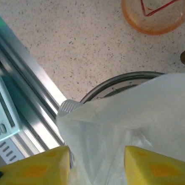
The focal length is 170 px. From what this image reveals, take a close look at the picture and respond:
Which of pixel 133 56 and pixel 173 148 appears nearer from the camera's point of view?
pixel 173 148

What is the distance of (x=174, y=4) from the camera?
25.5 centimetres

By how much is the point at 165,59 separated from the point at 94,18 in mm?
135

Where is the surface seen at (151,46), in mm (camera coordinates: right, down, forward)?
(95, -75, 264)

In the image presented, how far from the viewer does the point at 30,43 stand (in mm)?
296

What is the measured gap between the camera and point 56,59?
29.0cm

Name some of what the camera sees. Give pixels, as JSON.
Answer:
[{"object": "coffee filter", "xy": [148, 112]}]

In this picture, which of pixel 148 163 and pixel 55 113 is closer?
pixel 148 163

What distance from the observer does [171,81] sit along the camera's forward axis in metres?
0.099

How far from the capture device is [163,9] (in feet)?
0.847

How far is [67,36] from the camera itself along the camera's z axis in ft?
0.933

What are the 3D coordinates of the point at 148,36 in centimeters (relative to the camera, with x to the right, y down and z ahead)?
(9.0, -9.1, 26.4)

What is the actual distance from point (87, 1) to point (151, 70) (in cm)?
15.7

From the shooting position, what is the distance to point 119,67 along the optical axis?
27.4 cm

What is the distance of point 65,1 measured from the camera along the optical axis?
28.2 cm

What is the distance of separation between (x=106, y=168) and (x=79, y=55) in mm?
211

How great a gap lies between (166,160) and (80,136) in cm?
5.3

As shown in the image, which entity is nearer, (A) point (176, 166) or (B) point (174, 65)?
(A) point (176, 166)
